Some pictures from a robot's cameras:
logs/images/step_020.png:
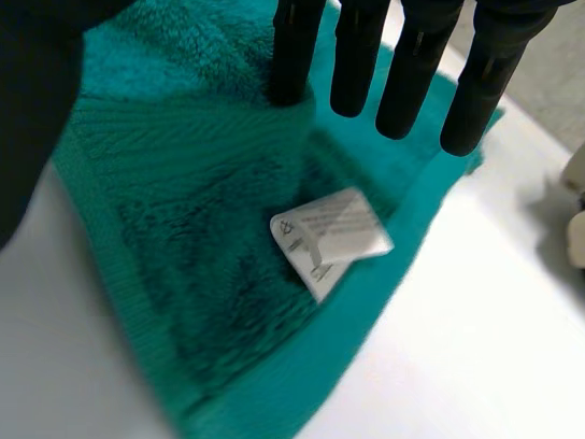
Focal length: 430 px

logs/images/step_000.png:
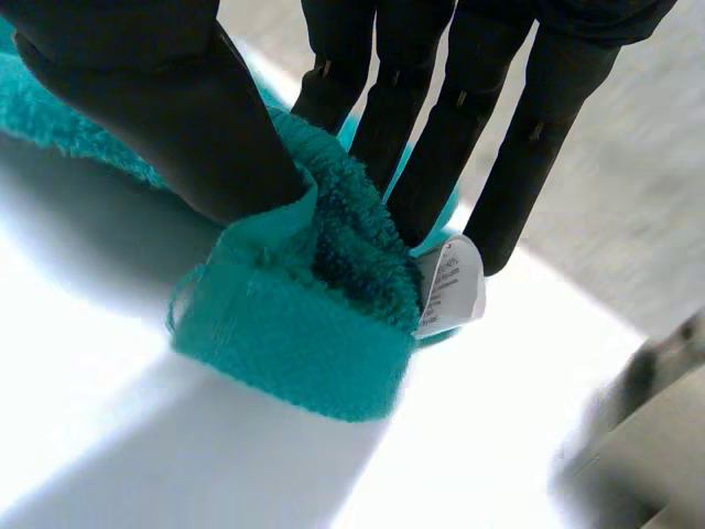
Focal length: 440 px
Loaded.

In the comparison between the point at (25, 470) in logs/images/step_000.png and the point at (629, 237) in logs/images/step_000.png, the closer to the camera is the point at (25, 470) in logs/images/step_000.png.
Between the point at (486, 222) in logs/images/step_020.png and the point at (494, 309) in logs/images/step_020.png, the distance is 0.07 m.
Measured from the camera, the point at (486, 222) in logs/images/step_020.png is 0.25 m away.
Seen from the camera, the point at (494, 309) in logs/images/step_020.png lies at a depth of 0.20 m.
